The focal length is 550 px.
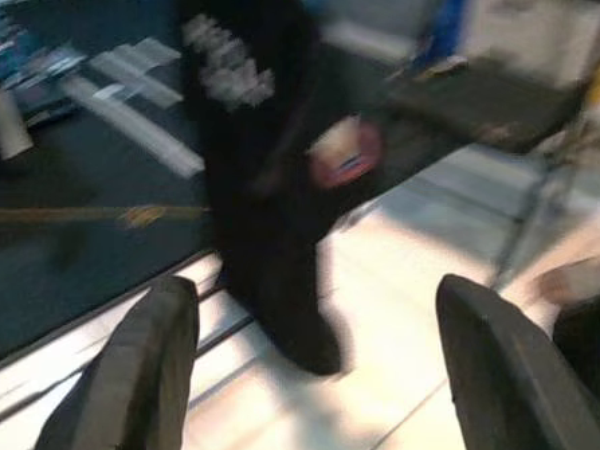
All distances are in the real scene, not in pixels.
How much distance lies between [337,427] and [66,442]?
39.37 inches

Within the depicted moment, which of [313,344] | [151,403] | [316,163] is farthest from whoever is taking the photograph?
[313,344]

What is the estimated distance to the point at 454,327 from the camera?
9.5 cm

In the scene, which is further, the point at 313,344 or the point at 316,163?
the point at 313,344

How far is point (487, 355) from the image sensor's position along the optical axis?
8.2 centimetres

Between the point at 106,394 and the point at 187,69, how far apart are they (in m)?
0.837

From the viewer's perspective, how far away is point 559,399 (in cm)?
6.9

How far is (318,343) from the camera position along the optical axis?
81.3cm

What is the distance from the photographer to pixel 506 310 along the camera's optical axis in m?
0.088

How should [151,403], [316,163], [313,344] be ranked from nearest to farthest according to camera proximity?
1. [151,403]
2. [316,163]
3. [313,344]

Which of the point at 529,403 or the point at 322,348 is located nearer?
the point at 529,403

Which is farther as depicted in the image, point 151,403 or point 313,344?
point 313,344

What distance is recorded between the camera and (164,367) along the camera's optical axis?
0.074m

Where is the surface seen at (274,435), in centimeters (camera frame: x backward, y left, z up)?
(-98.3, 4.7, -38.1)

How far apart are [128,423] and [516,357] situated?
0.052m

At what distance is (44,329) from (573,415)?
3.915 feet

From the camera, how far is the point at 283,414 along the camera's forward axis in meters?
1.014

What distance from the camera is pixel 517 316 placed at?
86 mm

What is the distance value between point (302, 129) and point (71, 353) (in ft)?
2.391

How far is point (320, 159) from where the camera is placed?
0.597 metres

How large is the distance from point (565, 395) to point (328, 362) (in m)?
0.793

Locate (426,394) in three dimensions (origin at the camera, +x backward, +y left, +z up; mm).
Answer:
(-1052, -240, -324)

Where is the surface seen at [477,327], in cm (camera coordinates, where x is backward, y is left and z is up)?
(-8.6, -2.8, -1.6)
